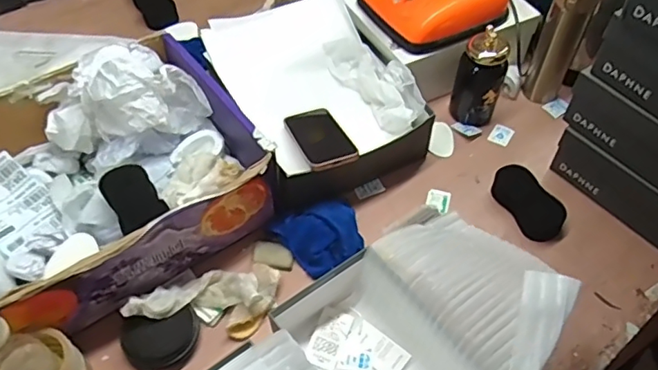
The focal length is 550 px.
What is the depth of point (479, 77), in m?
0.883
